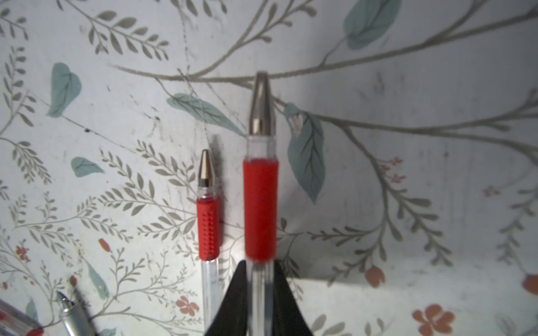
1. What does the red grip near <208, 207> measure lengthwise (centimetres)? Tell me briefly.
Around 3.0 cm long.
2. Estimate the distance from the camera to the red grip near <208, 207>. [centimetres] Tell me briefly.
8.6 cm, roughly.
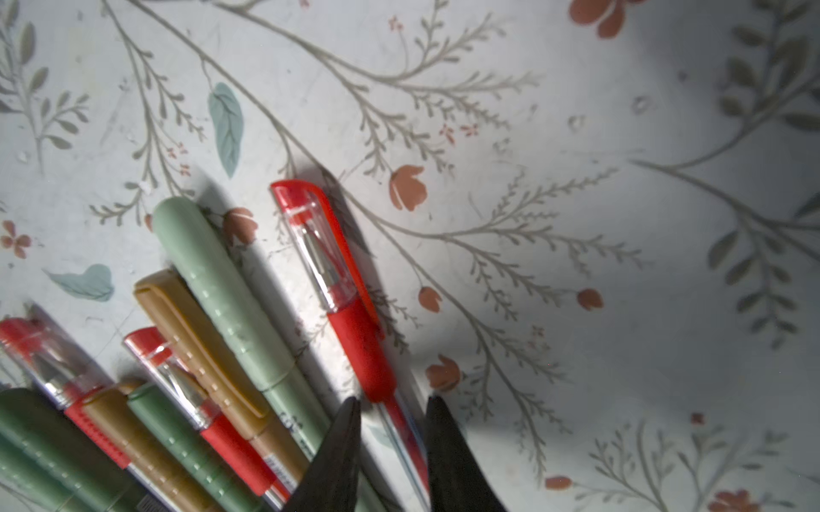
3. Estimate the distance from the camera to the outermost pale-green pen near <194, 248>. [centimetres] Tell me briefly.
8.1 cm, roughly.
